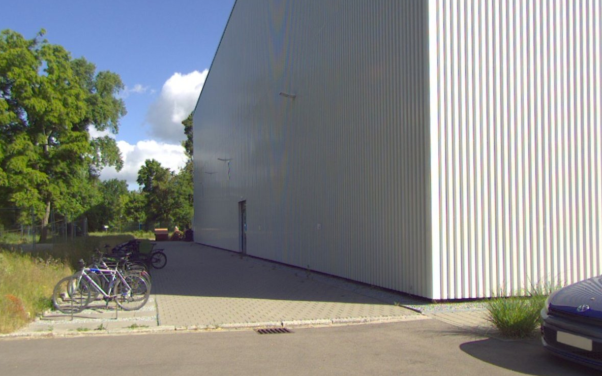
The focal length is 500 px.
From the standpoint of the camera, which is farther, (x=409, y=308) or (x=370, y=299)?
(x=370, y=299)

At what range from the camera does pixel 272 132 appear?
817 inches

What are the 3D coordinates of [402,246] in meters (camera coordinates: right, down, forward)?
(2.05, 1.17, 10.50)

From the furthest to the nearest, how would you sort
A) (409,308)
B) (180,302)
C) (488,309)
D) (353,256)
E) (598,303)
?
(353,256), (180,302), (409,308), (488,309), (598,303)

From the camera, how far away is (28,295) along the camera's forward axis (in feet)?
29.1

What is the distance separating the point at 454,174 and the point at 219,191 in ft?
88.0

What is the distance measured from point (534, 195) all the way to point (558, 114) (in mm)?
1643

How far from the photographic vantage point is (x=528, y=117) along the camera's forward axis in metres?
10.5

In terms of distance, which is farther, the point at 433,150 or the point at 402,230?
the point at 402,230

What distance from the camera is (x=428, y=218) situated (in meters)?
9.68

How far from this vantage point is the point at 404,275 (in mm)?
10394

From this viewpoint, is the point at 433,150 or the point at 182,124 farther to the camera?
the point at 182,124

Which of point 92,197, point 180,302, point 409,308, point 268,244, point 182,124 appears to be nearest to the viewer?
point 409,308

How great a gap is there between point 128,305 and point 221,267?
27.7ft

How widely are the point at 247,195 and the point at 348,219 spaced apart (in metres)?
13.0

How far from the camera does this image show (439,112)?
991 centimetres

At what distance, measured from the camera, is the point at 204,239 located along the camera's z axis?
1741 inches

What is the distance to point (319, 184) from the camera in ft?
50.5

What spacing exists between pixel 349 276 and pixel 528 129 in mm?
5333

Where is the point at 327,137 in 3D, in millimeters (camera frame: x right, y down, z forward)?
(727, -1380, 14655)

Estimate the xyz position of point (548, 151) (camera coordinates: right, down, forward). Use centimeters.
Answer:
(483, -67, 1061)

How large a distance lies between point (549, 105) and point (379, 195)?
12.1ft

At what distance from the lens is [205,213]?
143ft
